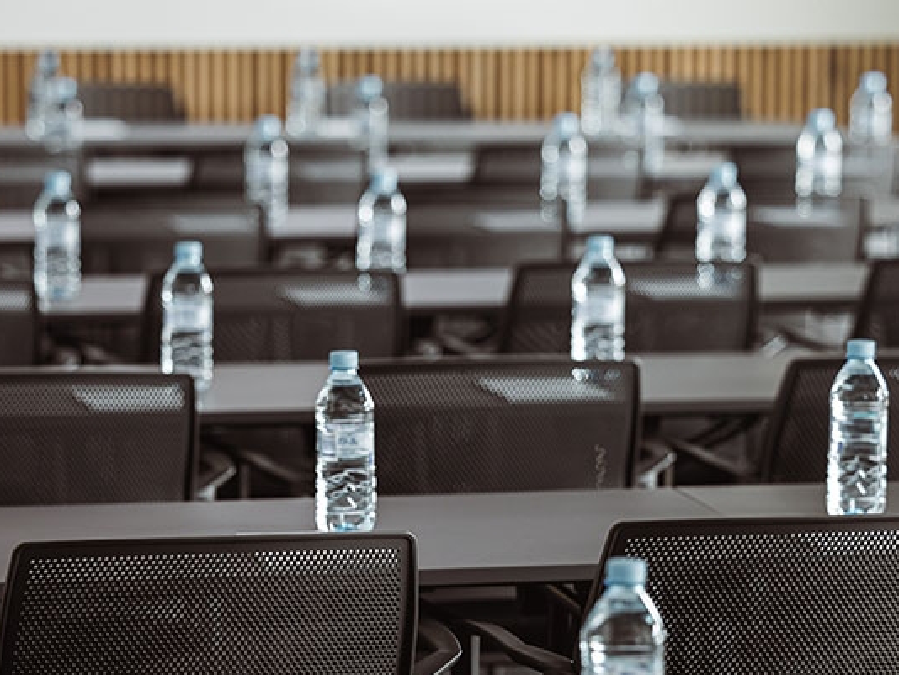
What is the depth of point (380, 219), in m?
9.066
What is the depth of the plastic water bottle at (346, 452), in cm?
467.6
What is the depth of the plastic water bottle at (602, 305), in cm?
662.1
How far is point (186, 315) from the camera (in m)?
6.445
